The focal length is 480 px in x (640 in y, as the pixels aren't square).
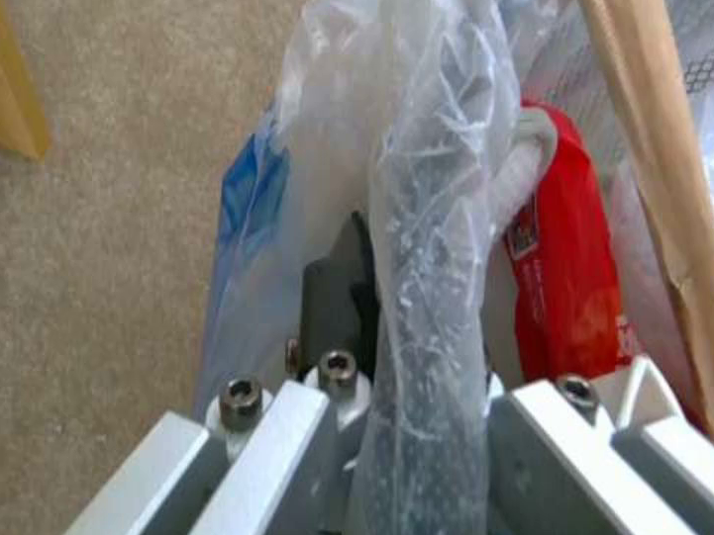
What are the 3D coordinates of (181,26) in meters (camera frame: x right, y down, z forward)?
(-0.217, -0.224, 0.581)

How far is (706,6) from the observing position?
0.512 feet

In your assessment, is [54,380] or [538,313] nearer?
[538,313]

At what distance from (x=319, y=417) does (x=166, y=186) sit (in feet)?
1.532

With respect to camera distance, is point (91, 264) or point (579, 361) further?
point (91, 264)

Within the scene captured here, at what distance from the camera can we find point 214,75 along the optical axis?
0.568m

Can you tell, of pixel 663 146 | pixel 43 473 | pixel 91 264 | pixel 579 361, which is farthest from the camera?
pixel 91 264

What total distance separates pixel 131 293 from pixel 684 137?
450 millimetres

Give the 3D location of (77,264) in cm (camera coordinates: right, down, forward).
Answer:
(-27.0, -0.2, 45.1)

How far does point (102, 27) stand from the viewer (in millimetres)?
553

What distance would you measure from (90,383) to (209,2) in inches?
15.18

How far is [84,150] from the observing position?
49.3 centimetres

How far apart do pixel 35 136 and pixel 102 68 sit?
10.8 cm

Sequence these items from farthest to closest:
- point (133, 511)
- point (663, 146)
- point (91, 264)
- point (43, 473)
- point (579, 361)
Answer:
1. point (91, 264)
2. point (43, 473)
3. point (579, 361)
4. point (663, 146)
5. point (133, 511)

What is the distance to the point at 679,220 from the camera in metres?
0.120

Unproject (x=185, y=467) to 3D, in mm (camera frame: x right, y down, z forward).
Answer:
(-28, 25, 79)

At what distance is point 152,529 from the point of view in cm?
7.1

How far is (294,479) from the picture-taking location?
7.9cm

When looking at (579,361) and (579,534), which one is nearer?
(579,534)

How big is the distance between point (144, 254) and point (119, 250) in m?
0.024

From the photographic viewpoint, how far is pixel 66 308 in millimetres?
435

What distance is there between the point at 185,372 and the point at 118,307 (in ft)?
0.266

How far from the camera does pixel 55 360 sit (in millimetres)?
417
